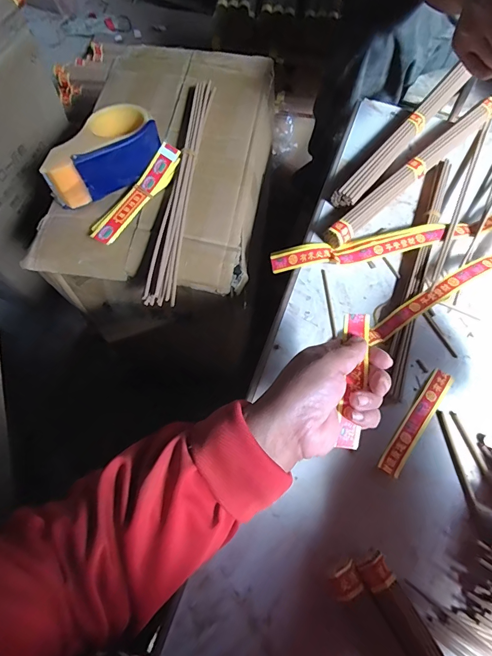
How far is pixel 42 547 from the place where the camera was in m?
0.241

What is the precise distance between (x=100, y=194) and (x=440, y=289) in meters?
0.422

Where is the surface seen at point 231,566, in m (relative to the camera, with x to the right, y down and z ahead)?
(-0.012, 0.205, 0.319)

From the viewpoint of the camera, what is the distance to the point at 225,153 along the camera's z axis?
20.71 inches

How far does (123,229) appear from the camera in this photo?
46.6 centimetres

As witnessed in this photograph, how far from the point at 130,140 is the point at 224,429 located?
1.239 ft

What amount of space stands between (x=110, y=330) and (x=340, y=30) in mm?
605

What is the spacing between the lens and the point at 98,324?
0.624m

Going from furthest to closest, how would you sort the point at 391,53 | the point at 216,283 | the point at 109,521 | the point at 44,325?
the point at 44,325 → the point at 391,53 → the point at 216,283 → the point at 109,521

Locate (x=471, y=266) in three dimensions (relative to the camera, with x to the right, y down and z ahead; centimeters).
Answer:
(24.2, -6.6, 40.6)

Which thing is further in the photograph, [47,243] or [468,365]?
[47,243]

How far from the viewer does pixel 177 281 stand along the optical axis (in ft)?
1.495

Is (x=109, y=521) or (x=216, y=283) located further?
(x=216, y=283)

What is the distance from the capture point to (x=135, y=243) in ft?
1.552

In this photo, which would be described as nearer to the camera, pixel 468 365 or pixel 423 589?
pixel 423 589

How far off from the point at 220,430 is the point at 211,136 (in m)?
0.434

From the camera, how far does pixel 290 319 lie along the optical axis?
406 millimetres

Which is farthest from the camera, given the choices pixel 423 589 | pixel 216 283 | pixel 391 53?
pixel 391 53

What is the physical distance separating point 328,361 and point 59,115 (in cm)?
71.5

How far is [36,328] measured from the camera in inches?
31.43

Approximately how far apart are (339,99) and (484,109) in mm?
242

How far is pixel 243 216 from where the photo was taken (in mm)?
507

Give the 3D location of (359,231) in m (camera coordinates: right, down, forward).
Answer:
(0.135, -0.114, 0.447)
